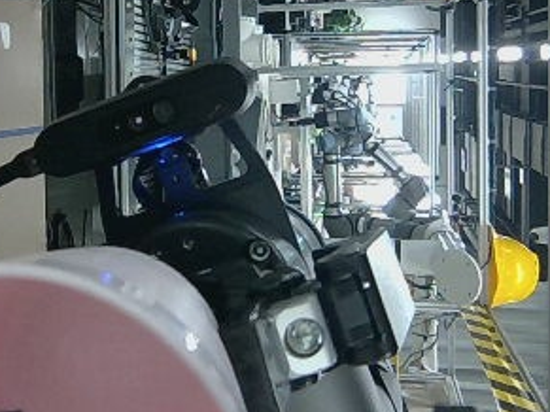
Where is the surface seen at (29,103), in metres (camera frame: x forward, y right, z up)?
(1.322, -0.380, 0.159)

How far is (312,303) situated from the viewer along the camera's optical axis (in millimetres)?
220

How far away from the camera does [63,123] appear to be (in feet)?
1.019

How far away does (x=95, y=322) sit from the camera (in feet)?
0.652

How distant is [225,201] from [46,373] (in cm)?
12.3

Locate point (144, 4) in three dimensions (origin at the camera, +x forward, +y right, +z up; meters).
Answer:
(2.042, -0.308, 0.479)

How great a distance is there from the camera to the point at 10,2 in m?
1.232

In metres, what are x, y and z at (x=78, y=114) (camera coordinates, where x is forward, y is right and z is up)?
(0.311, -0.071, 0.033)

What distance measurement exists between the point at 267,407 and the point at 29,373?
2.26 inches

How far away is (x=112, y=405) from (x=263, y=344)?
4.0cm

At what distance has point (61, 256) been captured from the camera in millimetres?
180

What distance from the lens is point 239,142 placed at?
319mm

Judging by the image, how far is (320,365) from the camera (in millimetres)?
219

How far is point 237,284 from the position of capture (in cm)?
26.1

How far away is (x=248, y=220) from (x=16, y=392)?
0.397 ft

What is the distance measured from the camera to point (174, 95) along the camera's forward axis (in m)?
0.307
